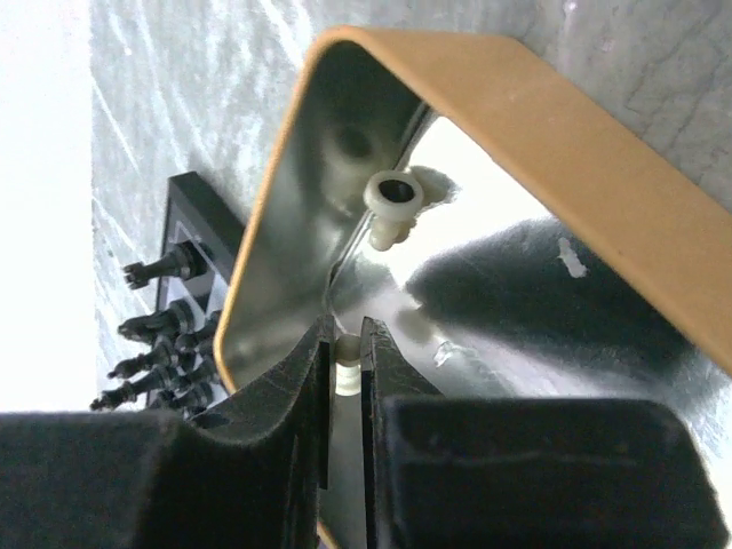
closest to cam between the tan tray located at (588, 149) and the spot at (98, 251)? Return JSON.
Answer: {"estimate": "tan tray located at (588, 149)"}
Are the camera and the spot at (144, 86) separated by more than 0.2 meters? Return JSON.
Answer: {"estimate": true}
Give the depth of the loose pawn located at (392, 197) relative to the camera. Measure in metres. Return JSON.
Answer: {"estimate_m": 0.141}
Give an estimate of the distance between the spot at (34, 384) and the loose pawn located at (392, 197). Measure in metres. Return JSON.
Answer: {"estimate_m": 0.496}
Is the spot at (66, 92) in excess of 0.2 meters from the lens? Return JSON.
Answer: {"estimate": true}
